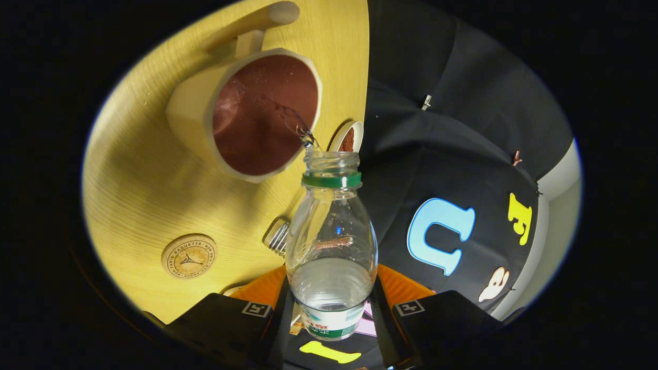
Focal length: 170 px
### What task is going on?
Pouring water between containers

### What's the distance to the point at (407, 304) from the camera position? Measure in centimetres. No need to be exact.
approximately 6cm

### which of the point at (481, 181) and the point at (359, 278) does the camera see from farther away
the point at (481, 181)

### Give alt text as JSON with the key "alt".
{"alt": "Fisheye view of a tilted mug at the mouth of a clear plastic bottle held by a gripper"}

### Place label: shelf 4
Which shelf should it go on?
Shelf 4

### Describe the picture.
A fisheye view shows a gripper with orange fingers at a clear bottle partly filled with water, beside a tilted mug with a reddish-brown inside, with a wooden surface on the left and black cloth with colorful letters on the right.

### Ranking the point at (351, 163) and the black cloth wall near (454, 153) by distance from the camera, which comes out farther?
the black cloth wall near (454, 153)

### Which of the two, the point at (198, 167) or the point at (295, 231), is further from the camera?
the point at (198, 167)

